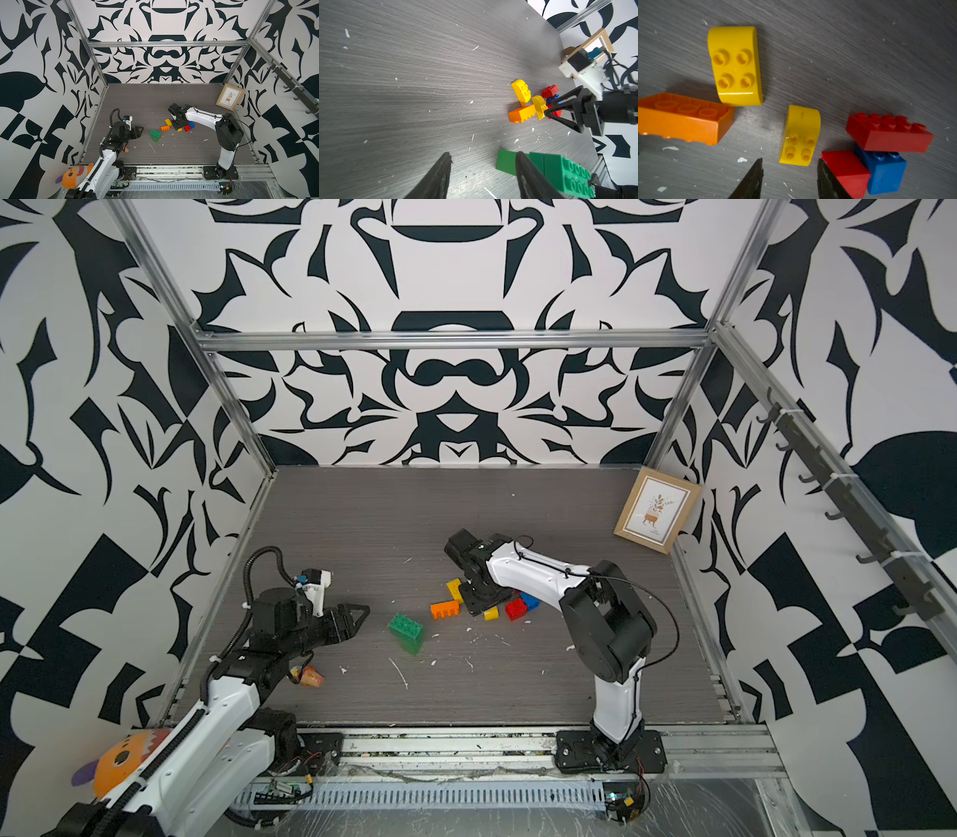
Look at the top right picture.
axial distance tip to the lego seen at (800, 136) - 1.8 cm.
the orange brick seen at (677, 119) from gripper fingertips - 9.3 cm.
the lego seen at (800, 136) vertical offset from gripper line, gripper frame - 1.2 cm up.
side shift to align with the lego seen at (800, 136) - 0.7 cm right.
